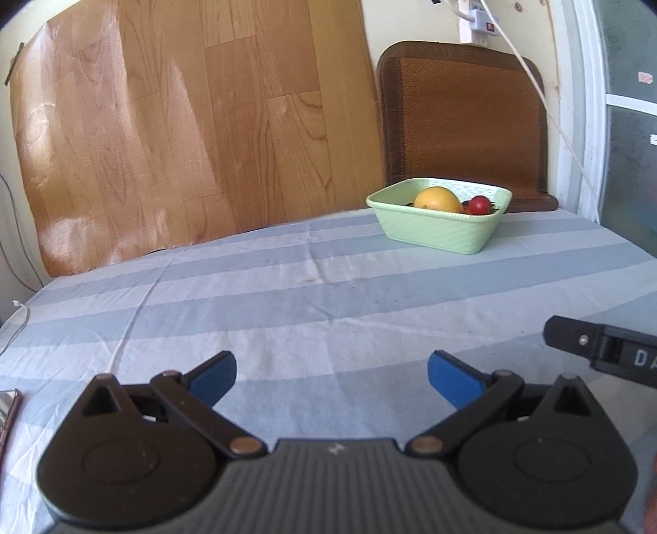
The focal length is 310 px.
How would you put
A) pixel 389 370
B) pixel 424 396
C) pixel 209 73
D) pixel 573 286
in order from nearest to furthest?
pixel 424 396 → pixel 389 370 → pixel 573 286 → pixel 209 73

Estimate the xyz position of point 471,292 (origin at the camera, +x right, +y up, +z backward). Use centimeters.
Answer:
(12.6, -1.0, -26.5)

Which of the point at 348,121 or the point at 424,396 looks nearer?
the point at 424,396

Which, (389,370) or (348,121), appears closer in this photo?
(389,370)

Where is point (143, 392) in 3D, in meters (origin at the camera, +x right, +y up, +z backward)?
(-0.061, -0.035, -0.079)

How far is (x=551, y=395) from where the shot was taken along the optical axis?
2.62 inches

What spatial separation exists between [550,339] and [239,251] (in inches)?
15.30

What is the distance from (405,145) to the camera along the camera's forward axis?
470 mm

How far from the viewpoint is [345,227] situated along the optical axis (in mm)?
460

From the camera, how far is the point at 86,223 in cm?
45.3

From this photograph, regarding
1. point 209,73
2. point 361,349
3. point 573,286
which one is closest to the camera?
point 361,349

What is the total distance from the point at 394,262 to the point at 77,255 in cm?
61.2

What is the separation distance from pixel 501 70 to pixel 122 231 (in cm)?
77.3

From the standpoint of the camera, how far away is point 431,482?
4.6 cm

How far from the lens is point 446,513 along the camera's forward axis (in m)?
0.038

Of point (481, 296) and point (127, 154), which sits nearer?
point (481, 296)

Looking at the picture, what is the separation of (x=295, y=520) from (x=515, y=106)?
0.655m

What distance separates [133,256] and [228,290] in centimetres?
31.7

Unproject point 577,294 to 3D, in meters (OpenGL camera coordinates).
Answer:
(0.241, -0.013, -0.236)

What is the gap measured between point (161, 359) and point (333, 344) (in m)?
0.149

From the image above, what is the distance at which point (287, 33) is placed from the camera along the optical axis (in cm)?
36.2

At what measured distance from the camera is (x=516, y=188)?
53.0cm

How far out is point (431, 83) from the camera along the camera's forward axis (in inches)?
16.03
